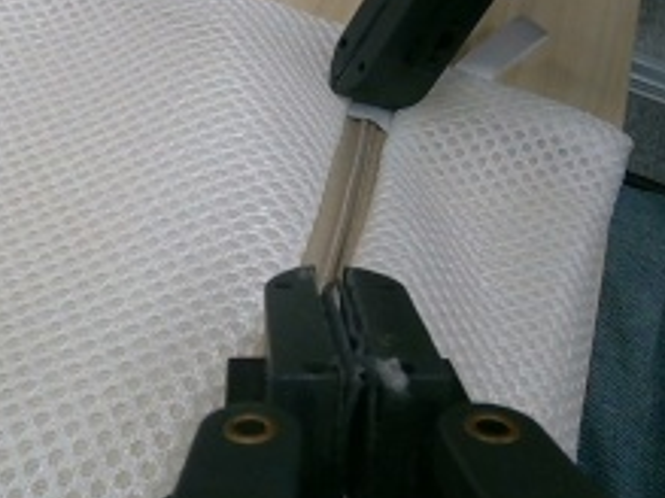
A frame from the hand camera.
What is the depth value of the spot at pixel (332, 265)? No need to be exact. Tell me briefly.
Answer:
Looks like 162 millimeters.
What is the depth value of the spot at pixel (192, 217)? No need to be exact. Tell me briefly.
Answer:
Looks like 161 millimeters.
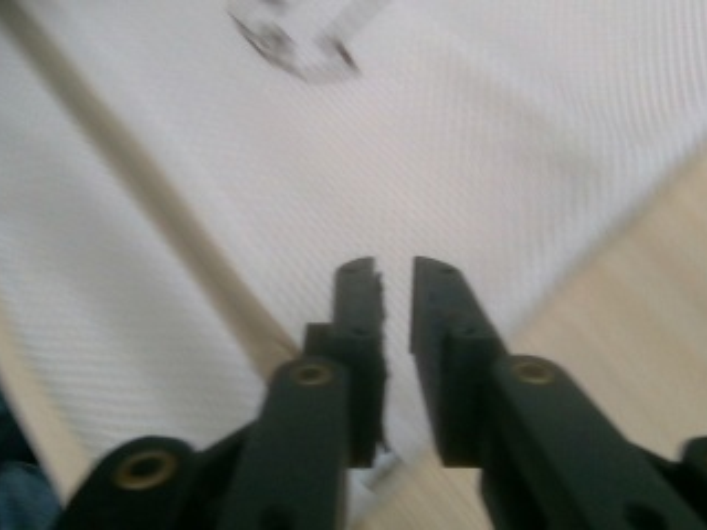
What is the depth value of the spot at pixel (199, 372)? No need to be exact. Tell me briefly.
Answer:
Looks like 159 millimeters.
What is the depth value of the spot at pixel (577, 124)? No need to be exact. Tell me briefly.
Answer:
Looks like 186 millimeters.
